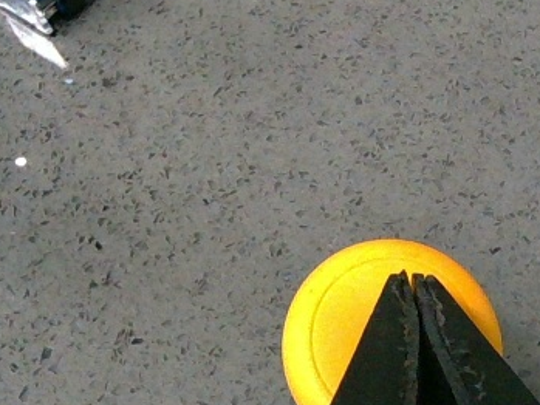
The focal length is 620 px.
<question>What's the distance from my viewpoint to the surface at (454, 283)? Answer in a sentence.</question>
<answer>In this image, the depth of the surface at (454, 283) is roughly 10.9 cm.</answer>
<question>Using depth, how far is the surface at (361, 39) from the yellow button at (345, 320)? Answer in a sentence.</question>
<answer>The estimated distance from the yellow button at (345, 320) to the surface at (361, 39) is 14.6 cm.</answer>
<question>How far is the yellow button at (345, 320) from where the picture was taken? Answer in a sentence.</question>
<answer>The scene depth at the yellow button at (345, 320) is 10.7 cm.</answer>
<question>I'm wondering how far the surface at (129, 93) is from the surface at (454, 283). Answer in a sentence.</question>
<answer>A straight line from the surface at (454, 283) to the surface at (129, 93) would be 15.2 cm long.</answer>
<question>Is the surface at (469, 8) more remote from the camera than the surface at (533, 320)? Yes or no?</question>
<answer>yes</answer>
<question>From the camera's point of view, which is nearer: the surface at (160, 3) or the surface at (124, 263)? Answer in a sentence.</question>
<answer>In this photo, of the surface at (160, 3) and the surface at (124, 263), the one closer to the camera is the surface at (124, 263).</answer>
